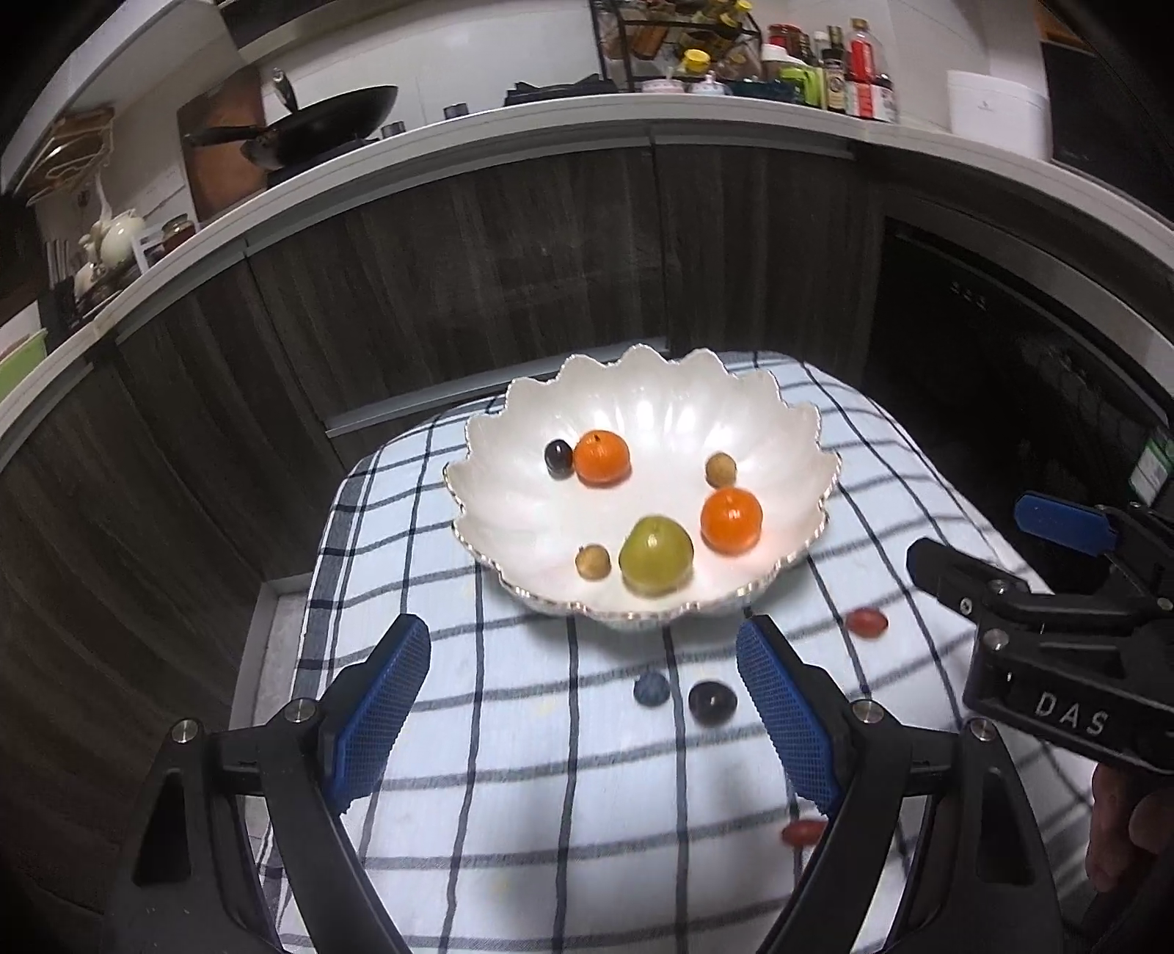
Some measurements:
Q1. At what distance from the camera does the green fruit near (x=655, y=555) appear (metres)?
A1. about 0.271 metres

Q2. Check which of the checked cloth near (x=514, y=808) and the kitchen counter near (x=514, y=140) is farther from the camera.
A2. the kitchen counter

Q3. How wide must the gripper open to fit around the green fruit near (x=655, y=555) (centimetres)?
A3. about 4.7 centimetres

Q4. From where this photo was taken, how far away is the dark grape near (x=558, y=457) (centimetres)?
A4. about 37.6 centimetres

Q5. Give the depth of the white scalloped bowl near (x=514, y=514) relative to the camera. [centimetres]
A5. about 35.3 centimetres

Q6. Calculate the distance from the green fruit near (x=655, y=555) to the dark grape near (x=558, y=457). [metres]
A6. about 0.141 metres

